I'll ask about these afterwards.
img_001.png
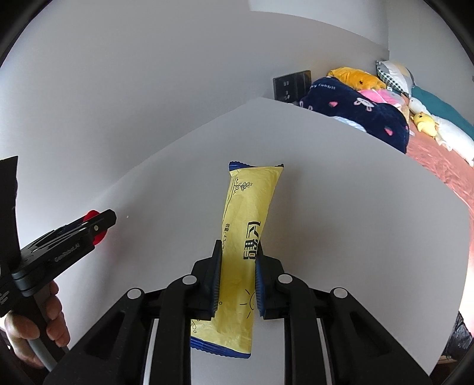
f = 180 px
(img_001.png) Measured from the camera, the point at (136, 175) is 25.7 centimeters away.
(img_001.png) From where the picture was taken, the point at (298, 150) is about 22.8 centimeters away.
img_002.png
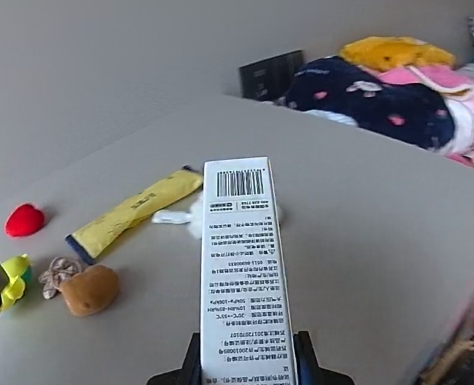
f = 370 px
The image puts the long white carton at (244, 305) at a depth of 10.8 centimeters.
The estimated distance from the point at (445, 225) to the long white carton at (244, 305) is 24.6 centimeters.
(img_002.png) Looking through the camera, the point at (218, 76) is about 63.2 centimeters away.
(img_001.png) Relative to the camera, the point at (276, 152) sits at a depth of 23.1 centimeters.
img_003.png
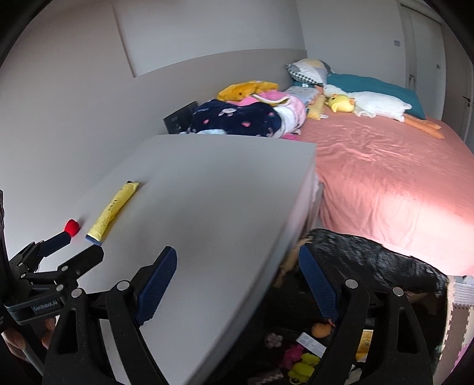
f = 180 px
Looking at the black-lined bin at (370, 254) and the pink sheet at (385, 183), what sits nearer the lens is the black-lined bin.
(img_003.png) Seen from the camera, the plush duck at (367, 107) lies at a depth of 94.7 centimeters.
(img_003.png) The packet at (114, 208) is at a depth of 26.6 centimeters.
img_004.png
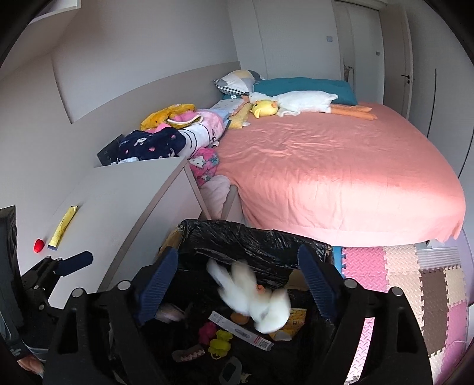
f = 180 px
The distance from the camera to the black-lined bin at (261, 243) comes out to 33.1 centimeters.
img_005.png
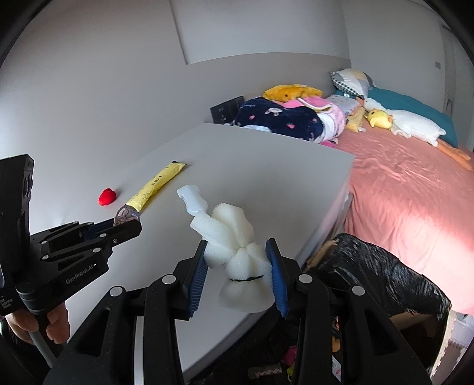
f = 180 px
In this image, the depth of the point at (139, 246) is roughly 23.5 centimeters.
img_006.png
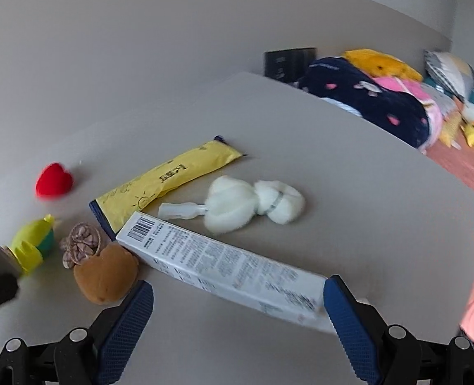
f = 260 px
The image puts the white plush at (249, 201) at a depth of 18.6 centimeters.
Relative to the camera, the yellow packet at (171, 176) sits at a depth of 21.4 centimeters.
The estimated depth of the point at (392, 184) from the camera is 22.7 centimeters.
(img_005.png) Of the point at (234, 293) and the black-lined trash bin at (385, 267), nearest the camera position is the point at (234, 293).
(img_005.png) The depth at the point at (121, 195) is 35.1 centimeters.
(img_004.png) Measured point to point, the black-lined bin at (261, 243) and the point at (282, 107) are 128.7 centimeters apart.
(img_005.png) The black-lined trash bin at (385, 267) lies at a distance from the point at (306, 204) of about 19.8 centimeters.
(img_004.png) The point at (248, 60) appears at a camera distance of 211.6 centimeters.
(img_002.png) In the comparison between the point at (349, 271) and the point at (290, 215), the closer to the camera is the point at (349, 271).
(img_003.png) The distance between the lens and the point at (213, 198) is 25.5 centimeters.
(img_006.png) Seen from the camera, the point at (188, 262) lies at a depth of 14.7 centimeters.
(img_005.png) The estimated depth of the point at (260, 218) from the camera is 23.6 centimeters.
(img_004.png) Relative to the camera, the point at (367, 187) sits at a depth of 64.0 centimeters.
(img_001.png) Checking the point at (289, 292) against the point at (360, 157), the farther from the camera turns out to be the point at (360, 157).
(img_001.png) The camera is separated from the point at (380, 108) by 28.8 centimeters.
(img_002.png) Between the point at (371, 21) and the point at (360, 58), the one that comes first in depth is the point at (360, 58).
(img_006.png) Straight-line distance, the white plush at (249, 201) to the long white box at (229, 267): 5.8 centimeters.
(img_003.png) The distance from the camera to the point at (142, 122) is 47.8 centimeters.
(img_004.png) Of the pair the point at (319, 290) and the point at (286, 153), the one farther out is the point at (286, 153).
